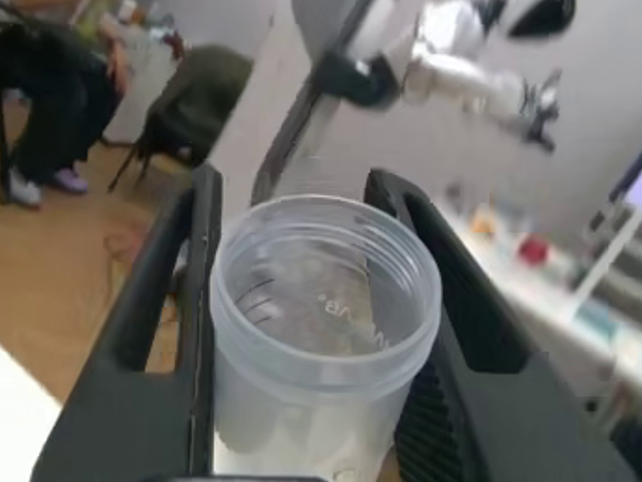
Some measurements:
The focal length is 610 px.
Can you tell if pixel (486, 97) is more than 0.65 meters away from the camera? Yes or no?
yes
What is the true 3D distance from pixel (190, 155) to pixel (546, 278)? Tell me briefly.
I'd say 1.87 meters.
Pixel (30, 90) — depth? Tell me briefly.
Close to 1.98 meters.
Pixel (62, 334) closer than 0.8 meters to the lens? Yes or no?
no
